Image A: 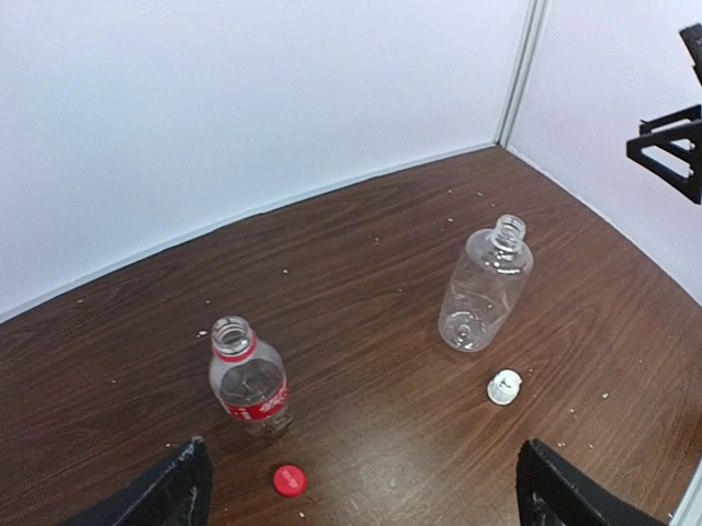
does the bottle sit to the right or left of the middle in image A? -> right
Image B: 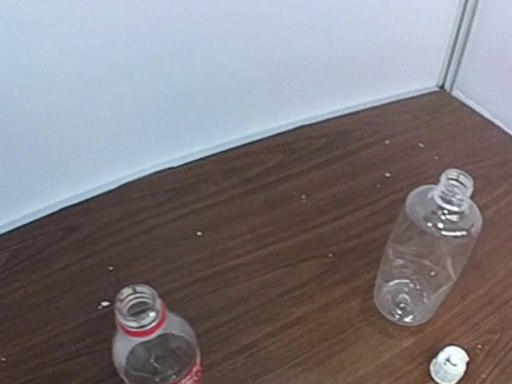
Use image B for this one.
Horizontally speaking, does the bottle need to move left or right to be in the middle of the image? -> left
